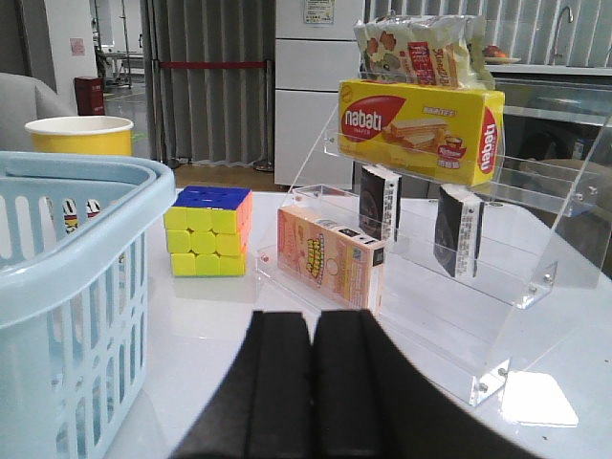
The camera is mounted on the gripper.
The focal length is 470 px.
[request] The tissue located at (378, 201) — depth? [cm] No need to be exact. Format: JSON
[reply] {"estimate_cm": 49}
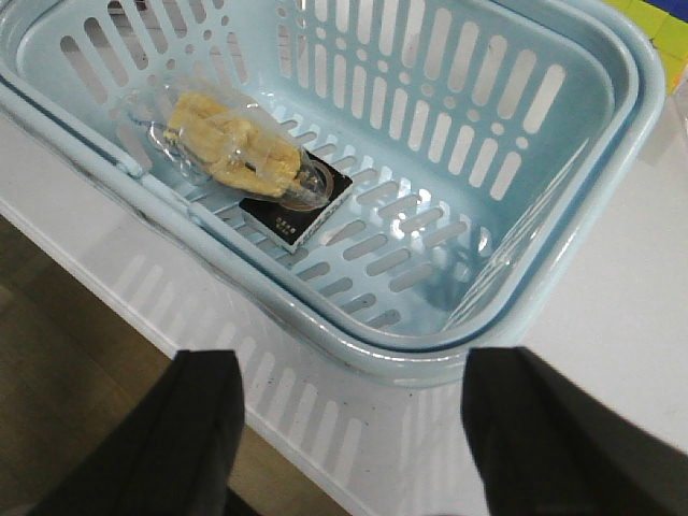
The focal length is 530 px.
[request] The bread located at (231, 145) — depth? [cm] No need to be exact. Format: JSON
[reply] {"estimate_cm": 38}
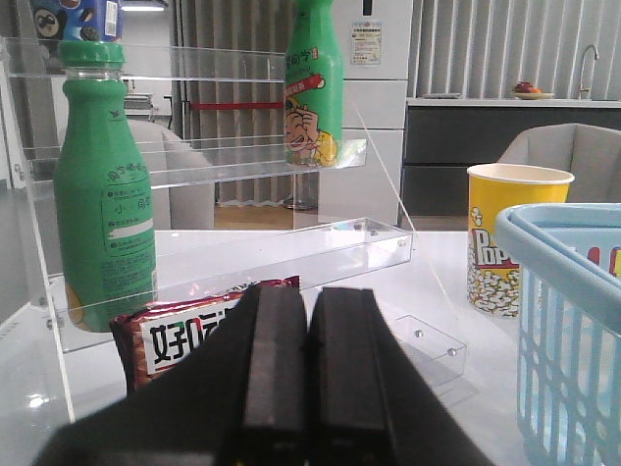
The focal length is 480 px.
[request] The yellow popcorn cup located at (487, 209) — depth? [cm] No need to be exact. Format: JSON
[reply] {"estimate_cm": 58}
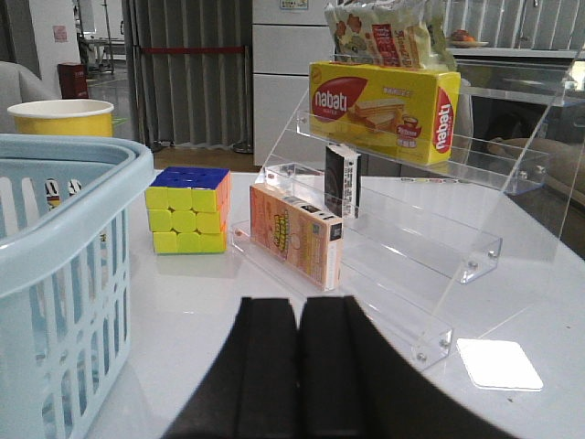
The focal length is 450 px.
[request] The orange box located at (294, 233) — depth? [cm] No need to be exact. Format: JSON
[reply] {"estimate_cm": 52}
